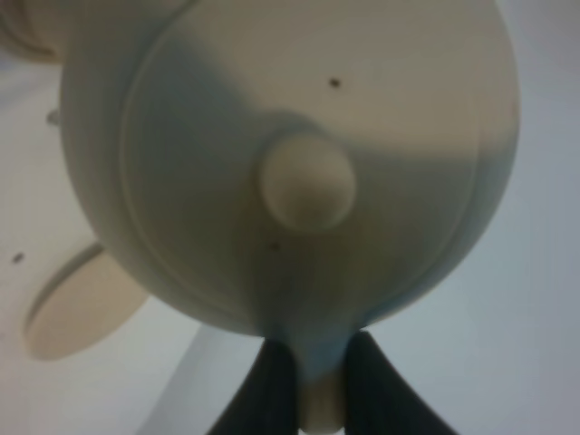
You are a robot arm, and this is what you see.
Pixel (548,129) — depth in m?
0.401
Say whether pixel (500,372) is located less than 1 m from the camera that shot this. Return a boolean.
True
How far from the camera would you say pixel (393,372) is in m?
0.098
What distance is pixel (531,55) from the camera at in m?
0.392
